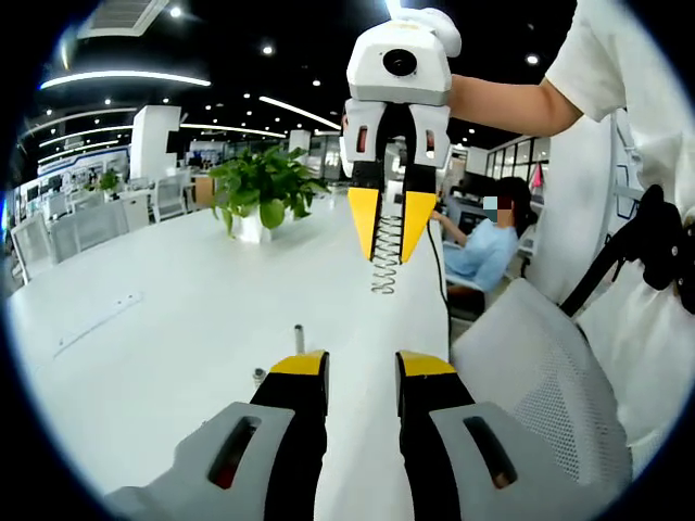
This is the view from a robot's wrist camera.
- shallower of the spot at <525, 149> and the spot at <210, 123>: the spot at <525, 149>
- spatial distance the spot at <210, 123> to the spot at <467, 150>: 7.1 m
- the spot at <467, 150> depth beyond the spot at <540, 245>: 3.2 m
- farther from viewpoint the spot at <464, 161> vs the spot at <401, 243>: the spot at <464, 161>
